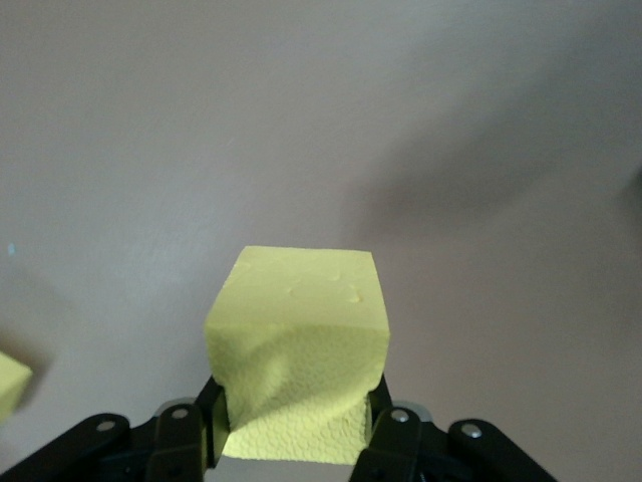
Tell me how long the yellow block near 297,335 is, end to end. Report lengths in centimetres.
roughly 8.6 centimetres
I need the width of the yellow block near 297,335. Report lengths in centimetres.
roughly 5.9 centimetres
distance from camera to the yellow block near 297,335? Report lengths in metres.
roughly 0.126 metres
